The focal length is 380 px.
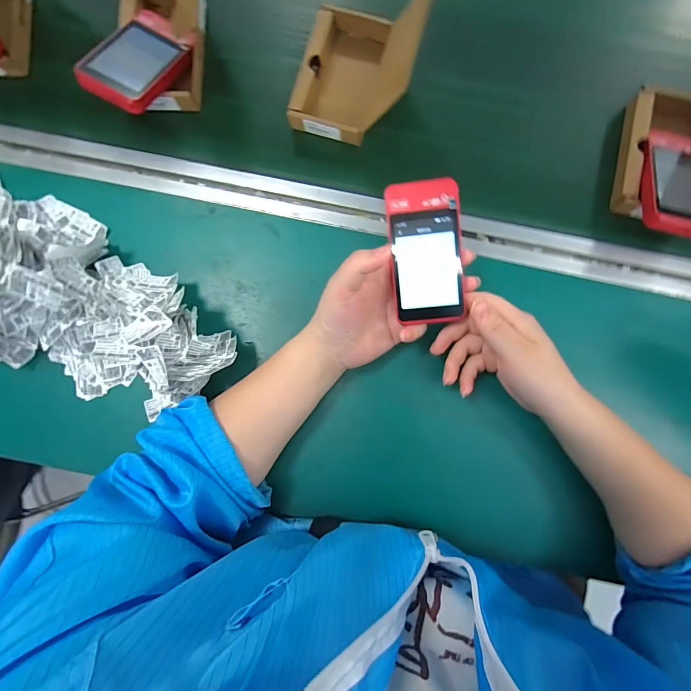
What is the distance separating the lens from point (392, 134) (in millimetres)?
415

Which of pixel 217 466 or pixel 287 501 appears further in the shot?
pixel 287 501

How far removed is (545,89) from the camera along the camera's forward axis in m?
1.223

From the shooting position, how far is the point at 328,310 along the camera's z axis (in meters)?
0.320

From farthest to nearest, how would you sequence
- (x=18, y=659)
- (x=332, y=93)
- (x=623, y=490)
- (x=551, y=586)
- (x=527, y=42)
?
(x=527, y=42) → (x=332, y=93) → (x=551, y=586) → (x=623, y=490) → (x=18, y=659)

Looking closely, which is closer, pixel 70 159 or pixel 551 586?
pixel 551 586

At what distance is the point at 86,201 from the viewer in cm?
42.9

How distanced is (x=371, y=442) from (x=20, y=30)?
0.598 meters

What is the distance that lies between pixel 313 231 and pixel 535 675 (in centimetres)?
40.1

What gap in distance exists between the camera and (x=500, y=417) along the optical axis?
1.224ft

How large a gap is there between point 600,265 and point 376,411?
0.968 ft

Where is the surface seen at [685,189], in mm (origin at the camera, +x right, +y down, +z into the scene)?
(354, -163, 369)

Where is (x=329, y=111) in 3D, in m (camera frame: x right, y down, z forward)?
(-0.016, -0.263, 0.424)

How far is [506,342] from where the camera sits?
0.981ft

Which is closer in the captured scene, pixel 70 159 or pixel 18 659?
pixel 18 659

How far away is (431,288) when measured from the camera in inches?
12.92

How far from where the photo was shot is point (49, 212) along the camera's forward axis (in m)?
0.423

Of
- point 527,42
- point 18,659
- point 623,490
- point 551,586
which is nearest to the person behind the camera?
point 18,659

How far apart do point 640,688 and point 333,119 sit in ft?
1.757

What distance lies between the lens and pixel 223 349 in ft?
1.214

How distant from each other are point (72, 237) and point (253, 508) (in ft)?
1.122

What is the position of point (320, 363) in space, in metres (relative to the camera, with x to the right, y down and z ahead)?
(-0.021, 0.016, 0.340)

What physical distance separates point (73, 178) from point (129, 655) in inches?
18.23
